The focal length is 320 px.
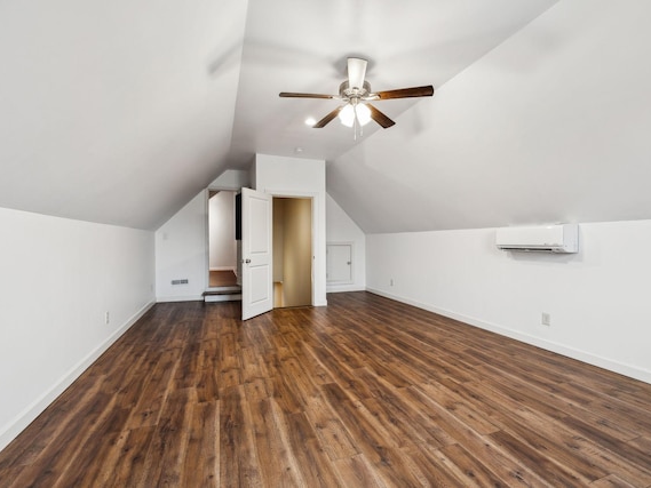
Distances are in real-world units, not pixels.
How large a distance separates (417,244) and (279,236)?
3945 millimetres

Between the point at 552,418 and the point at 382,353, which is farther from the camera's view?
the point at 382,353

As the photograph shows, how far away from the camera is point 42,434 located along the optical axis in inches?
77.4

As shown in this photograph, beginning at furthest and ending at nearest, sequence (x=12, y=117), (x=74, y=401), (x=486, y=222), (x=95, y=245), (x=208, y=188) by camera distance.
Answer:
1. (x=208, y=188)
2. (x=486, y=222)
3. (x=95, y=245)
4. (x=74, y=401)
5. (x=12, y=117)

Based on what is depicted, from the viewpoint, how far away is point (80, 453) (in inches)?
70.6

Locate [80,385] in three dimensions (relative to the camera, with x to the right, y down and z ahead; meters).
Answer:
(-1.92, 1.12, 2.62)

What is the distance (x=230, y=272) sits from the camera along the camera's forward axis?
409 inches

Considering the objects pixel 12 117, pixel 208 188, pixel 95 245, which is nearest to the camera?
pixel 12 117

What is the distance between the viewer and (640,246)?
2530mm

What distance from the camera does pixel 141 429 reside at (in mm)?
2011

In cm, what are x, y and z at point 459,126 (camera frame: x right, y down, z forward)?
(129, -113, 307)

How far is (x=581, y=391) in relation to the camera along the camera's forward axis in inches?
92.7

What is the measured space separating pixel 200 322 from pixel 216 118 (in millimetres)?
2763

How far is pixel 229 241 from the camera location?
10.9 m

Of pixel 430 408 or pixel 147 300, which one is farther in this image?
pixel 147 300

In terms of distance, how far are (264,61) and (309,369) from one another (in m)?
2.63

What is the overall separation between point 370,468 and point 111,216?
11.0 feet

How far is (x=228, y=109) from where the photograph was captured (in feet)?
10.9

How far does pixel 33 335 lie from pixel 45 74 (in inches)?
67.7

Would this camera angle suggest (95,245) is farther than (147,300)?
No

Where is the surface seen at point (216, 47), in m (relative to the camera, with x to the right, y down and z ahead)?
(-0.72, -1.31, 2.18)

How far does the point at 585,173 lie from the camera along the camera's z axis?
8.30 ft

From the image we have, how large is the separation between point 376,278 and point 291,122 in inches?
152
